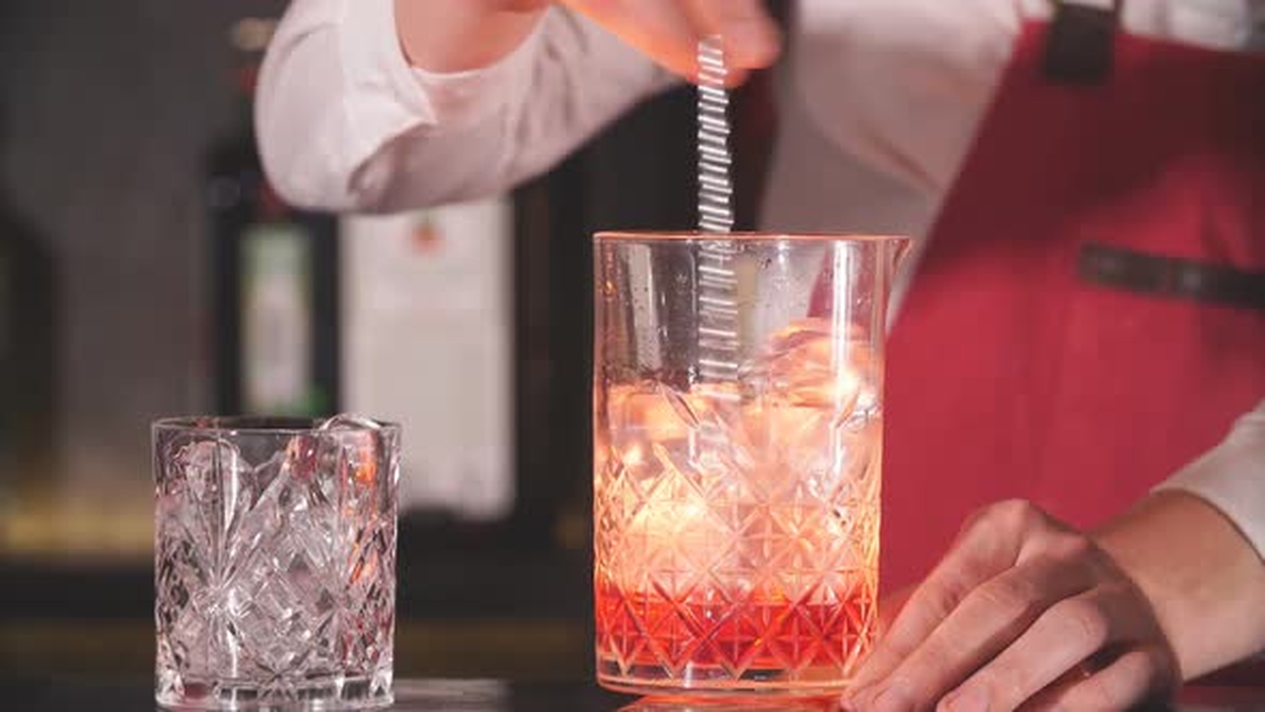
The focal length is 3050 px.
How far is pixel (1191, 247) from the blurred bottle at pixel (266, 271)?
around 0.702m
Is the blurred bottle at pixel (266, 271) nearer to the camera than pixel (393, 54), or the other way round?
pixel (393, 54)
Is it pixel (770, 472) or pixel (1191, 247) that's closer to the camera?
pixel (770, 472)
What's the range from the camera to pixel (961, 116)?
around 1.204m
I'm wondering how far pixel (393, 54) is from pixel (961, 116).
around 0.255m
